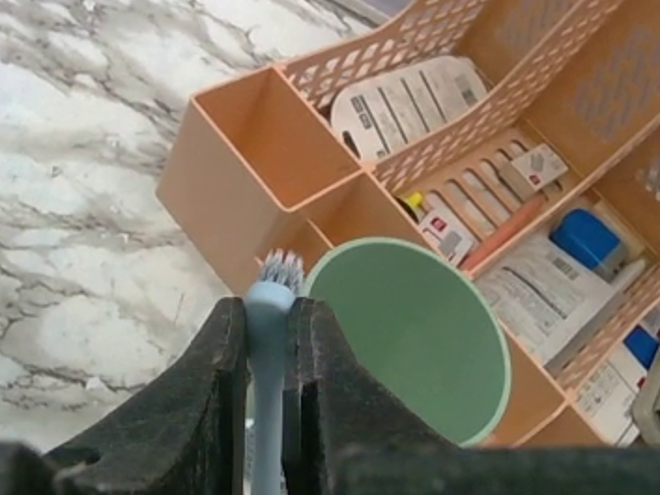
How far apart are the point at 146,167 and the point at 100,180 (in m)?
0.032

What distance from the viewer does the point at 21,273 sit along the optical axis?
15.16 inches

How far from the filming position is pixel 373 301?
0.316m

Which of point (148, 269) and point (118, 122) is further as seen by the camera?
point (118, 122)

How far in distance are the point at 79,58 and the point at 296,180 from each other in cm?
17.3

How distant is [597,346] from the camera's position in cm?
44.9

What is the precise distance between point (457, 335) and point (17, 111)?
0.299 m

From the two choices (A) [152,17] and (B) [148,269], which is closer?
(B) [148,269]

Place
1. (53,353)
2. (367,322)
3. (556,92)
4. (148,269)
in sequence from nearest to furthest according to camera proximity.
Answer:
1. (367,322)
2. (53,353)
3. (148,269)
4. (556,92)

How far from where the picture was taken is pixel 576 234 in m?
0.551

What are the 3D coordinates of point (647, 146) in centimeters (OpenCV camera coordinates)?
(23.8, -7.6, 55.6)

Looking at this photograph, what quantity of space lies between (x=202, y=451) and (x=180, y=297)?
1.137ft

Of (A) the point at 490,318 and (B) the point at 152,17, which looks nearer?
(A) the point at 490,318

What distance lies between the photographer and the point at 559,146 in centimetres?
60.4

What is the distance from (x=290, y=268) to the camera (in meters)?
0.149

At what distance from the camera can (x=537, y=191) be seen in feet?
1.884

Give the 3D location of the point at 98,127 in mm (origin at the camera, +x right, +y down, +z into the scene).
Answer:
(-146, -75, 455)

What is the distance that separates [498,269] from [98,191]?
269 millimetres

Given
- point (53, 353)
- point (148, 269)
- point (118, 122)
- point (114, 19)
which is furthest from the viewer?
point (114, 19)

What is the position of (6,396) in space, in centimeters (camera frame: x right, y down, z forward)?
(-15.6, 7.2, 35.0)

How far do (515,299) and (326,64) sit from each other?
0.655 feet

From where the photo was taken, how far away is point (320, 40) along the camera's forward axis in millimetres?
592

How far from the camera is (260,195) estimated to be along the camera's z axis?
0.372 m
